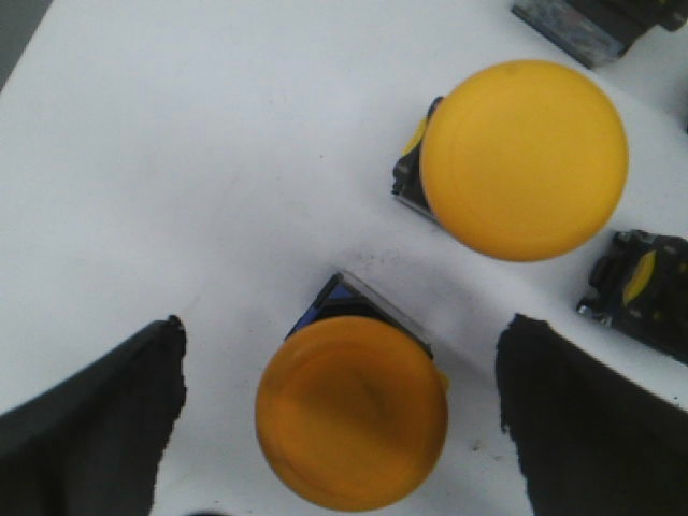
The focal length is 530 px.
Edge to edge, the yellow button at 524,155 spans 37 mm.
The estimated depth of the yellow button at 524,155 from the camera is 98 mm.
